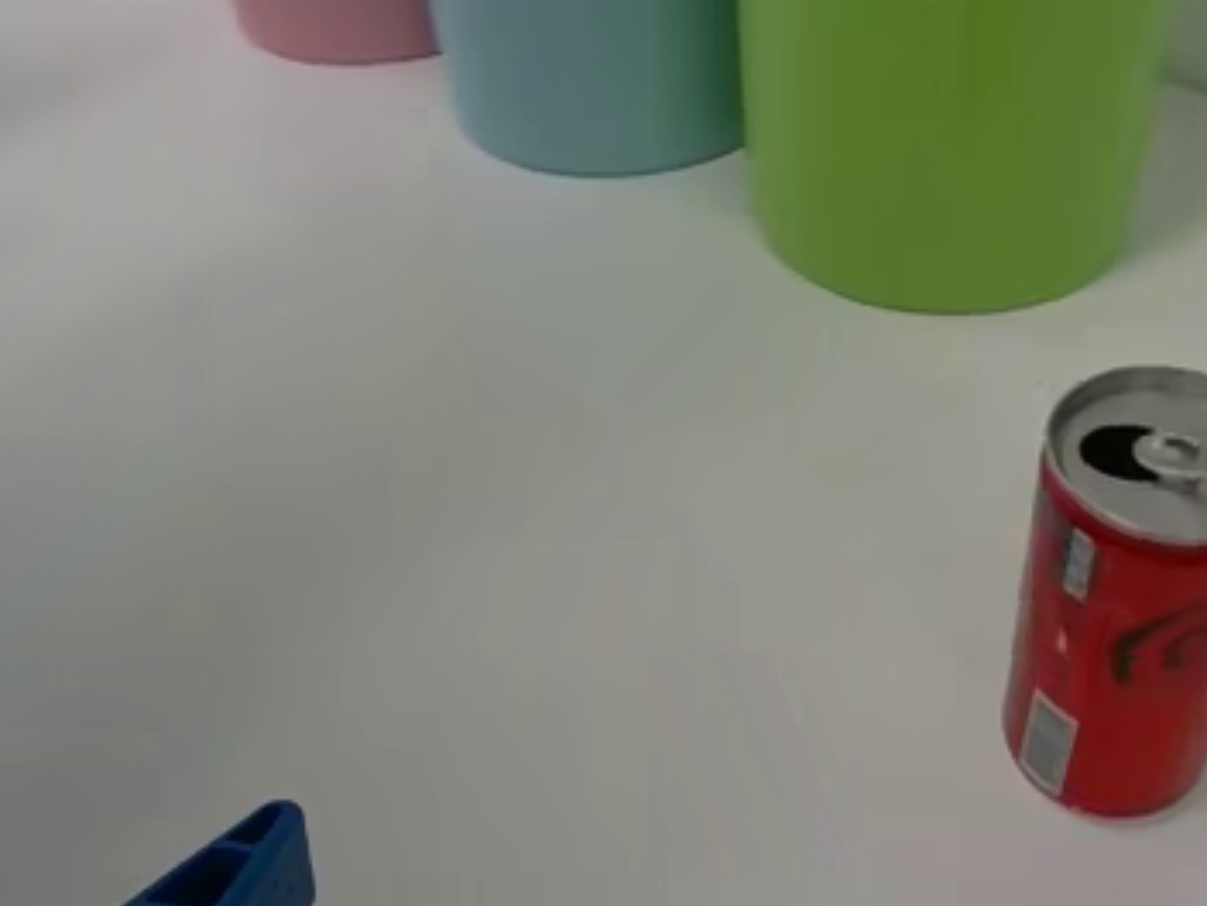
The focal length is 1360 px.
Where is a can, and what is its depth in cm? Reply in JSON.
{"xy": [1153, 540], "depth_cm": 26.2}
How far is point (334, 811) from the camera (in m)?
0.332
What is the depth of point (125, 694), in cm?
36.0
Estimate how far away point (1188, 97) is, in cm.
59.9
